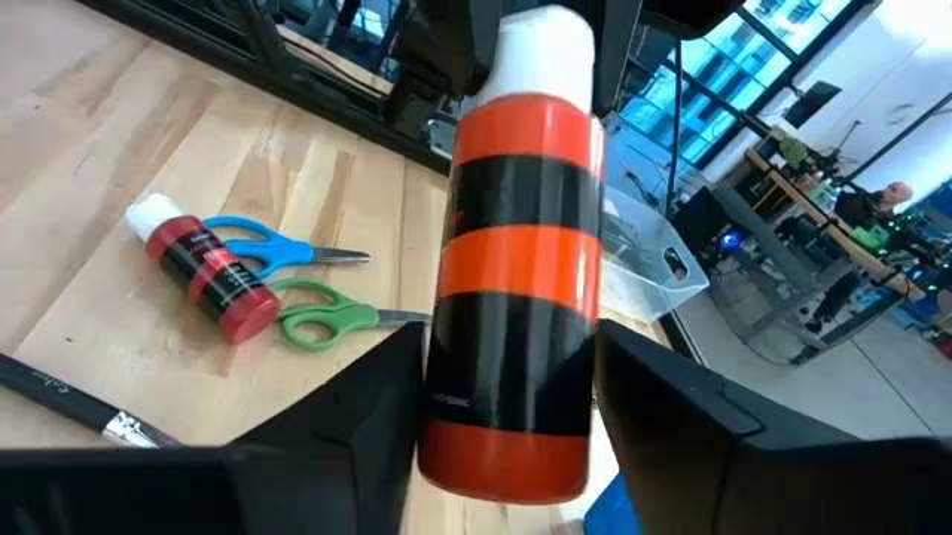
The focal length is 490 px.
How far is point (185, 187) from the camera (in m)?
0.336
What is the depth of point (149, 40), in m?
0.436
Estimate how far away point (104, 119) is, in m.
0.341
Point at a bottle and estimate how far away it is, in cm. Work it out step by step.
Location: (229, 294)
Endpoints: (137, 203), (263, 328)
Size in the image = √((263 - 137)² + (328 - 203)²) = 177 px
True size ≈ 10.1 cm
Depth = focal length × true size / size in the image = 490 × 10.1 / 177 = 28.0 cm
